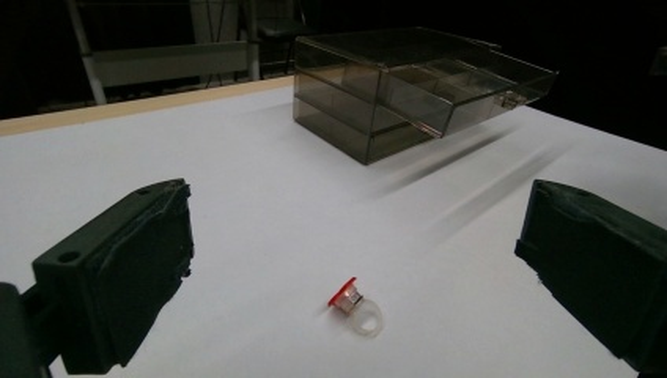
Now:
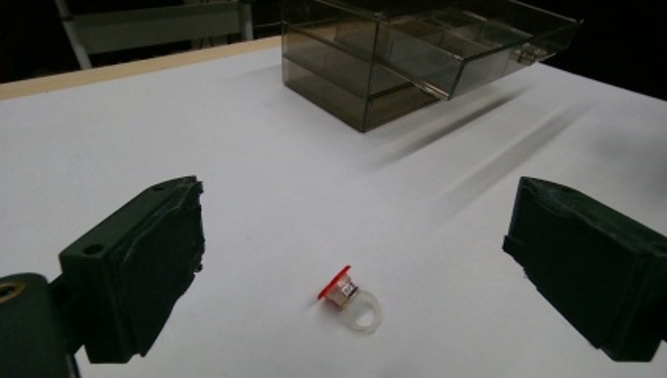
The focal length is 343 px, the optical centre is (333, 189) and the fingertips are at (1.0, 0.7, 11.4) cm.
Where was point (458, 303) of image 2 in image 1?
[453, 313]
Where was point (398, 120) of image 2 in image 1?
[398, 154]
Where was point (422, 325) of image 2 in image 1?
[420, 331]
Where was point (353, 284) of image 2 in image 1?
[359, 294]
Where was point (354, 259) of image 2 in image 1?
[359, 273]
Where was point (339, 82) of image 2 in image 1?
[344, 120]
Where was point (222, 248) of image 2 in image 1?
[235, 262]
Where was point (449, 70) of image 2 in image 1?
[441, 112]
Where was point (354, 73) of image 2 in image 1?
[358, 112]
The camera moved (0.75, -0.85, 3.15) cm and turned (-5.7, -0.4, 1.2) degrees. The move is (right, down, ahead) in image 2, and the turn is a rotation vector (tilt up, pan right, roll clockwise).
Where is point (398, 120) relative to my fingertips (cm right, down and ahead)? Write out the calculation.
Match in image 1: (398, 154)
Lens distortion: small
With the camera's turn undone = (398, 154) rotated by (5.7, 0.4, -1.2) degrees = (400, 118)
Parallax in x = 400 - 398 = 2 px, too small to triangulate
Estimated depth ~ 35.5 cm
Right of the camera = (x - centre x) * depth / focal length = (398 - 333) * 35.5 / 343 = 6.7 cm
Down from the camera = (y - centre y) * depth / focal length = (120 - 189) * 35.5 / 343 = -7.1 cm
Offset = (right, down, depth) - fingertips = (6.7, -7.1, 35.5) - (1.0, 0.7, 11.4) = (5.7, -7.8, 24.1) cm
Between the fingers? no
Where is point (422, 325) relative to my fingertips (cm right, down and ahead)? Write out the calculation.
Match in image 1: (420, 331)
Lens distortion: small
With the camera's turn undone = (420, 331) rotated by (5.7, 0.4, -1.2) degrees = (422, 291)
Parallax in y = 291 - 325 = -34 px
Pixels from centre = 291 - 189 = 102 px
Depth = (focal length * move down - pixels from centre * move ahead) / parallax = (343 * (-0.85) - 102 * 3.15) / (-34) = (-291.55 - 321.3) / (-34) = -612.85 / (-34) = 18.0 cm
Right of the camera = (x - centre x) * depth / focal length = (422 - 333) * 18.0 / 343 = 4.7 cm
Down from the camera = (y - centre y) * depth / focal length = (325 - 189) * 18.0 / 343 = 7.1 cm
Offset = (right, down, depth) - fingertips = (4.7, 7.1, 18.0) - (1.0, 0.7, 11.4) = (3.7, 6.4, 6.6) cm
Between the fingers? no
